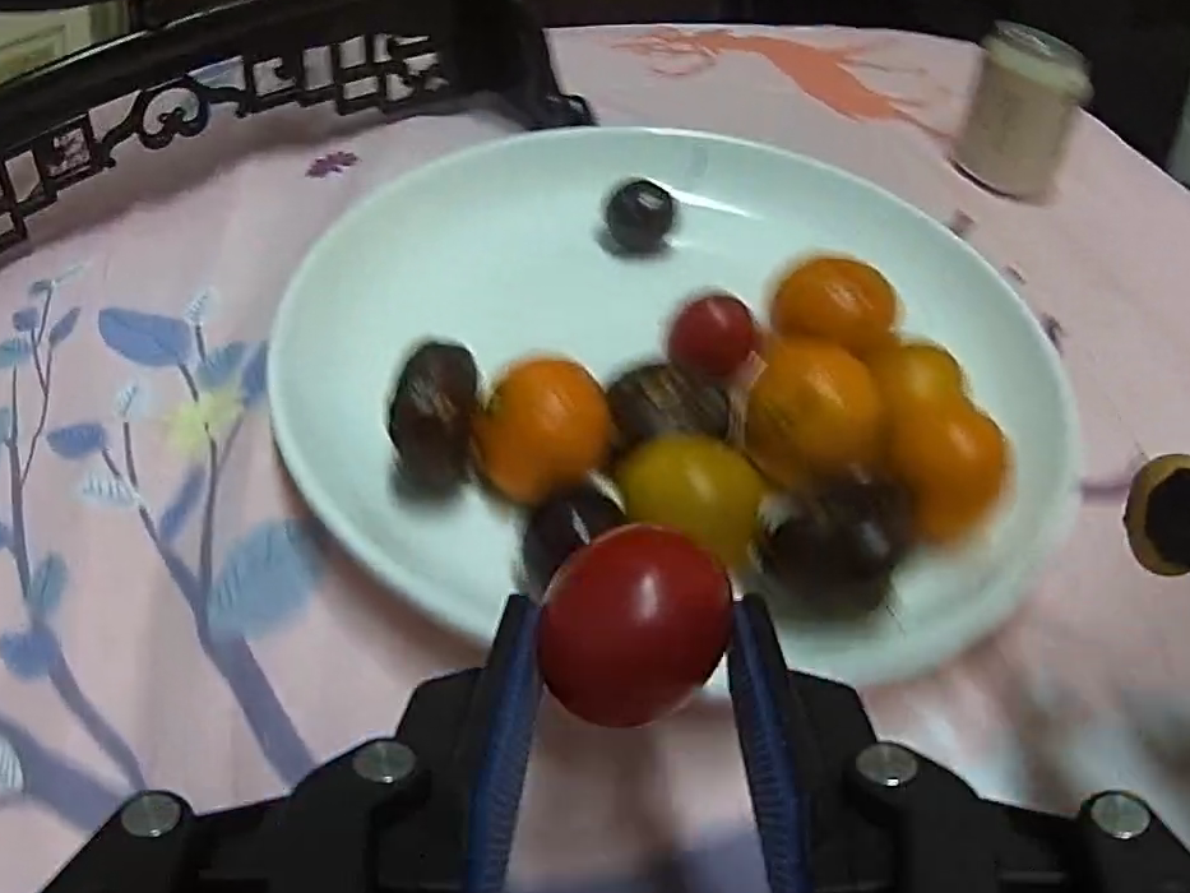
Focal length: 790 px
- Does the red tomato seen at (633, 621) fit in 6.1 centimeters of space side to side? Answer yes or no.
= yes
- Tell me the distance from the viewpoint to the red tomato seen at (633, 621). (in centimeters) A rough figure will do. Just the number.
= 11
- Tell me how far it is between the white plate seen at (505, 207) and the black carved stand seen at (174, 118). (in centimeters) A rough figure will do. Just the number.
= 17
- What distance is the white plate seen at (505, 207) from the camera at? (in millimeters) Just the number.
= 302
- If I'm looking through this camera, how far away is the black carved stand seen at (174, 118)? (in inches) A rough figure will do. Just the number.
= 12
